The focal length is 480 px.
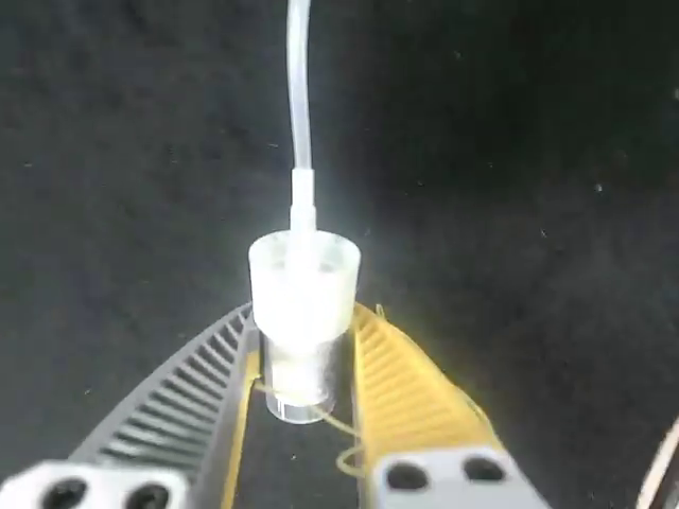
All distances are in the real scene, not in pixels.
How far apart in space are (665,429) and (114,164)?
8.60 inches

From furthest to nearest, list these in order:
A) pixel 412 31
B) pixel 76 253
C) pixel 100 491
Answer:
1. pixel 76 253
2. pixel 412 31
3. pixel 100 491

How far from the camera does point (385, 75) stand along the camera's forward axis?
0.149 m

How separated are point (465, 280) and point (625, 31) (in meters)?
0.083

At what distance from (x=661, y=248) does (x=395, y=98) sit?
91 mm

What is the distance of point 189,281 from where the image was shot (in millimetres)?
195

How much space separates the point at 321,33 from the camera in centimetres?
15.0

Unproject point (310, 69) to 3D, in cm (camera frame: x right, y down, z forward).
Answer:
(-0.5, -5.7, 15.4)

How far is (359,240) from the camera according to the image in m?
0.168

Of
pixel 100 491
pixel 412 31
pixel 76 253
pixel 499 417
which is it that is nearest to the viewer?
pixel 100 491

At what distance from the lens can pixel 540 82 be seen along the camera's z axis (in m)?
0.138

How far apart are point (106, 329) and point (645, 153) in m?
0.216

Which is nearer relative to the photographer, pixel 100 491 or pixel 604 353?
pixel 100 491

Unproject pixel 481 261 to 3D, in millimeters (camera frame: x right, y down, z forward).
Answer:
(51, 4, 159)

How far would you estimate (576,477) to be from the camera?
0.573 ft

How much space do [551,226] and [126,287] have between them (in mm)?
167

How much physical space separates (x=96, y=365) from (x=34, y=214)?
0.074 metres

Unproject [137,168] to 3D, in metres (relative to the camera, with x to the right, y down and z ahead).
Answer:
(-0.073, -0.031, 0.185)

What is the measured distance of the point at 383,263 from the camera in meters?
0.168

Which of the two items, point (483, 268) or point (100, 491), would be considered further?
point (483, 268)

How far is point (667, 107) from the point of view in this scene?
131 mm

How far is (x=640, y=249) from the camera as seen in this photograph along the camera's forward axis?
14.4cm

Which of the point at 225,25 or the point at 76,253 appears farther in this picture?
the point at 76,253
